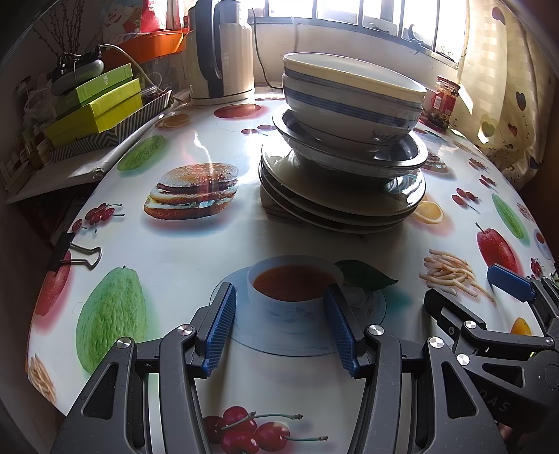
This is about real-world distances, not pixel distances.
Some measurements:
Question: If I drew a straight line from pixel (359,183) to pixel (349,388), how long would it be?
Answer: 13.0 centimeters

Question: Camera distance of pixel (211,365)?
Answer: 7.0 centimeters

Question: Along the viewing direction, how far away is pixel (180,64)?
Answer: 47.0 centimeters

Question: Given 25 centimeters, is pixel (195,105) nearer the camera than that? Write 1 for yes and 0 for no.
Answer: 0

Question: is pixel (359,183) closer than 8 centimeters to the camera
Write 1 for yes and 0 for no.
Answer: 0

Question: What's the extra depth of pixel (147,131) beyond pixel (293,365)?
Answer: 19.5 centimeters

